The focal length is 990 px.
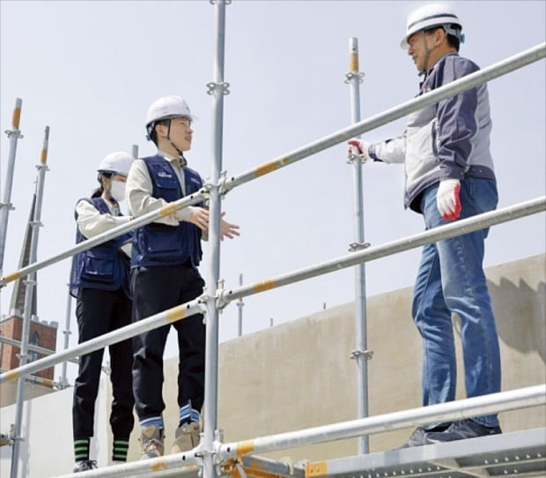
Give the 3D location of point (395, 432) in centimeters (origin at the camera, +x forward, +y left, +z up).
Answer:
(436, -54, -85)

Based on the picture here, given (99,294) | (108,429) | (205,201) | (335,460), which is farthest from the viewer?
(108,429)

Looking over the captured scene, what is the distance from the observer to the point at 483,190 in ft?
10.9

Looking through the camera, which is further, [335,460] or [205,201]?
[205,201]

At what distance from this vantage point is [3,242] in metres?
5.15

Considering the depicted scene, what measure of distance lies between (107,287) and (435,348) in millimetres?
1772

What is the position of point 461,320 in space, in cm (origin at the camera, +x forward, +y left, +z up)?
(313, -60, -26)

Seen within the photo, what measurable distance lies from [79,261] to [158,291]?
2.50 feet

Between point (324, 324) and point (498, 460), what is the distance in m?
2.16

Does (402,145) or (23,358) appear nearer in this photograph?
(402,145)

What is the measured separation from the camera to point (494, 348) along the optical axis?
10.0ft

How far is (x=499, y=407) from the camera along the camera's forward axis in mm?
2426

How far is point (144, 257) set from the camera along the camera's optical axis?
3986mm

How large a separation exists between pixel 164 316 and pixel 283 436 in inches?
30.7

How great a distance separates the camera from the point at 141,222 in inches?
148

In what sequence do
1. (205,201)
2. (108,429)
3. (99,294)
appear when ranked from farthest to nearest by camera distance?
(108,429) → (99,294) → (205,201)

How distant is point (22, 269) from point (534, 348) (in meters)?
2.37

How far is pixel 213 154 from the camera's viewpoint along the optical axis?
362cm

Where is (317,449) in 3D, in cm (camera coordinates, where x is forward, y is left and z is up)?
(473, -21, -100)

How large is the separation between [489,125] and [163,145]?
1.48 m

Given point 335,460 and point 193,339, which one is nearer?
point 335,460

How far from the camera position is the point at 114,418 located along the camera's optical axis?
4.39 meters

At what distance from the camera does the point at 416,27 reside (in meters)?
3.54
